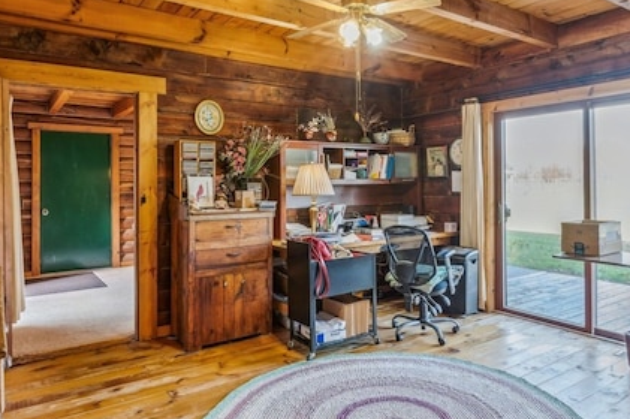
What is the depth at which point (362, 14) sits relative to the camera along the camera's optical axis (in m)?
2.53

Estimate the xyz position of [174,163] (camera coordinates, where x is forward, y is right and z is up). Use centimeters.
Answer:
(400, -117, 39)

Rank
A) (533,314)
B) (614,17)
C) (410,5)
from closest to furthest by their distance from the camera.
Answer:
(410,5), (614,17), (533,314)

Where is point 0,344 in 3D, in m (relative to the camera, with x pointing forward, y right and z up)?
(1.13, -0.71, -0.30)

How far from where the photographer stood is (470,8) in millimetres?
3065

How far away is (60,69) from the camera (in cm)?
352

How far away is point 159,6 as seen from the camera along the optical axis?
11.5ft

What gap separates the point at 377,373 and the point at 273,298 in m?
1.29

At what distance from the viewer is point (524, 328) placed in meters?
3.98

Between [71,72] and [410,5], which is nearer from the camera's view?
[410,5]

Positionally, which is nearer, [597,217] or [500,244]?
[597,217]

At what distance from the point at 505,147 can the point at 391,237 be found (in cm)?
168

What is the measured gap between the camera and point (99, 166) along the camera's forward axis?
23.7 feet

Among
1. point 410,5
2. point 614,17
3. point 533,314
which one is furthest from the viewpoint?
point 533,314

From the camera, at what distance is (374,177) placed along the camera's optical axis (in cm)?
478

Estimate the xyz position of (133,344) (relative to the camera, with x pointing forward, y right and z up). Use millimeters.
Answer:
(3892, -1426, -1066)

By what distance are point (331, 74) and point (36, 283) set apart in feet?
15.5

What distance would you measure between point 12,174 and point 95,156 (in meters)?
3.89

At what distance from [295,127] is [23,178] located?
4371mm

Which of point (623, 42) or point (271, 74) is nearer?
point (623, 42)

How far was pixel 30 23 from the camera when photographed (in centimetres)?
339

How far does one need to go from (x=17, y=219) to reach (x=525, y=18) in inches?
166

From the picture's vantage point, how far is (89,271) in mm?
7109
